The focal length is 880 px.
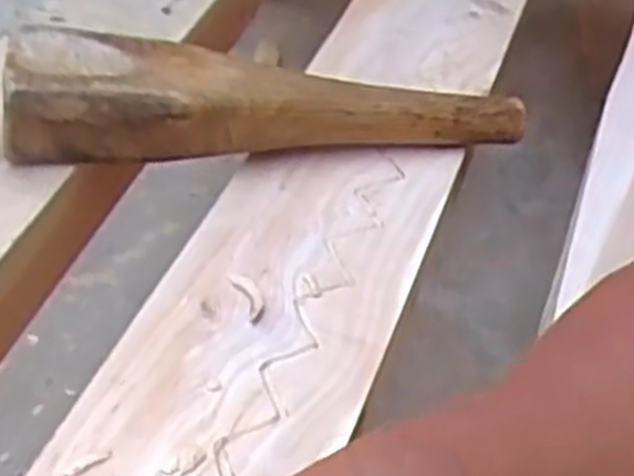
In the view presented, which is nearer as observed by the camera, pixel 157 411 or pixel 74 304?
pixel 157 411

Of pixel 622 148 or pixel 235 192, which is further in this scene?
pixel 622 148

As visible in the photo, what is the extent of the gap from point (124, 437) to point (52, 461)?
0.027 m

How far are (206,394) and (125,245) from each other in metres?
0.911

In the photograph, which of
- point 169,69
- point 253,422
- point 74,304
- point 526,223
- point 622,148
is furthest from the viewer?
point 526,223

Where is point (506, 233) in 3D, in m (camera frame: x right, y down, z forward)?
(0.324, -0.009, 1.522)

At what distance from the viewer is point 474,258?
1.426 meters

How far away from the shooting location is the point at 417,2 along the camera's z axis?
66.2 centimetres

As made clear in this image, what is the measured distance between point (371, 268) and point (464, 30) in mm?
281

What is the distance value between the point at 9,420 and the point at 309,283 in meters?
0.727

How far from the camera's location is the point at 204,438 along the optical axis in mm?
335

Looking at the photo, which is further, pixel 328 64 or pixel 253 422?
pixel 328 64

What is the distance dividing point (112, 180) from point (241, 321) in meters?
0.110

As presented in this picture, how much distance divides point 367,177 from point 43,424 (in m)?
0.699

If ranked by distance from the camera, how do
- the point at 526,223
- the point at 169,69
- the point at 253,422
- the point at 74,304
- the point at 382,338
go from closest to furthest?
the point at 253,422 < the point at 382,338 < the point at 169,69 < the point at 74,304 < the point at 526,223

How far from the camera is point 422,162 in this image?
1.620 feet

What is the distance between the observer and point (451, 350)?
1188 millimetres

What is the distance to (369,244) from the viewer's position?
43.6 centimetres

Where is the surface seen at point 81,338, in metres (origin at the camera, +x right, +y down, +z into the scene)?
(-0.304, 0.129, 1.130)

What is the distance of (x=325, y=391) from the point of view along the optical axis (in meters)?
0.362

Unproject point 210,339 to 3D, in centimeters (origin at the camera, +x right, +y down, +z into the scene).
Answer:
(-4.5, 4.3, 37.5)

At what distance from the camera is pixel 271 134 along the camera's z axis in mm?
457

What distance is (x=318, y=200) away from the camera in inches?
17.74
